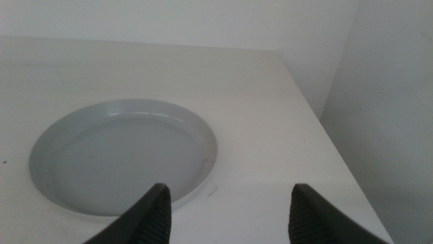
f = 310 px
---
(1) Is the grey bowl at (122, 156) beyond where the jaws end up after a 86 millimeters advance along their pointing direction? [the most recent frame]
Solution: Yes
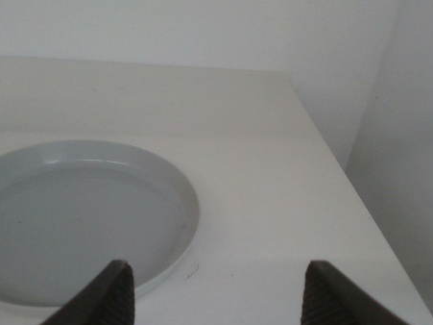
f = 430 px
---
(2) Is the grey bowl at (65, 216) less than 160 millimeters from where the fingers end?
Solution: No
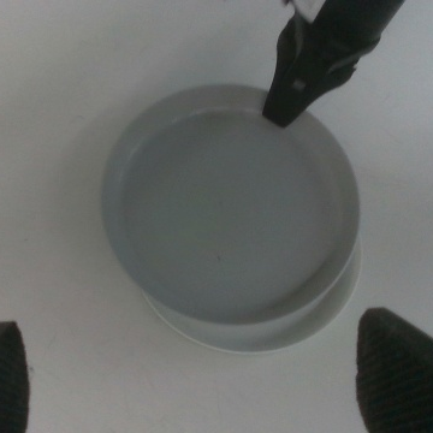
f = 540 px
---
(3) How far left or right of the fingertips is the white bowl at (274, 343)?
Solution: Right 71 millimeters
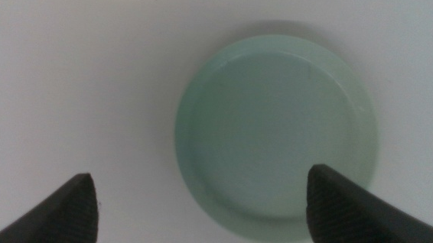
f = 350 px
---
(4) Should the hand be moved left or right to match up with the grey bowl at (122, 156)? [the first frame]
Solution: Left
